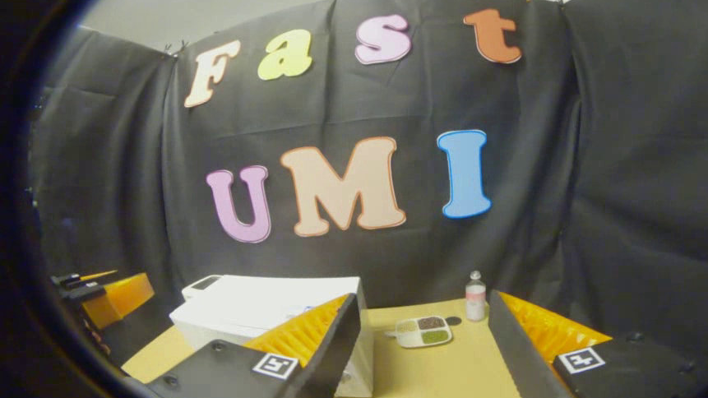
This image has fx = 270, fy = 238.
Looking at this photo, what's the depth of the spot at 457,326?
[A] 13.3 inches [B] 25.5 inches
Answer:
B
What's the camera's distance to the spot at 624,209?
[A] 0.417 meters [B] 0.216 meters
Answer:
A
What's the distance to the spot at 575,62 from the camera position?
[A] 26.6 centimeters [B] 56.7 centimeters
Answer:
B
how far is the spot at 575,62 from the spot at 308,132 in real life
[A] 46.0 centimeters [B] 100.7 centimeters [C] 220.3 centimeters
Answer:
B
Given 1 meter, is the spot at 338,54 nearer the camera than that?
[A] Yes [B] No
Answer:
A
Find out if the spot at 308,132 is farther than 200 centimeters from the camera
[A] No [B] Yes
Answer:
A
